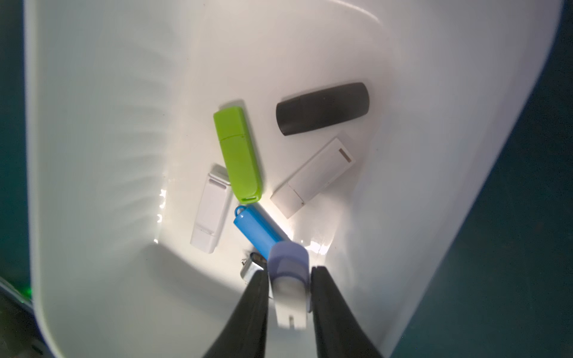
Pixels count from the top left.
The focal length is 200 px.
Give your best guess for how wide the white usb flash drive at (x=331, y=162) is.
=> 1.9 cm.
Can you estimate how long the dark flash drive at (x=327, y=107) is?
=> 5.2 cm.
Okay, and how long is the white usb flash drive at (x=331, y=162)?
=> 5.7 cm.
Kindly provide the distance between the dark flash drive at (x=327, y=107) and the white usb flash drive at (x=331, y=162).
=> 3.1 cm.
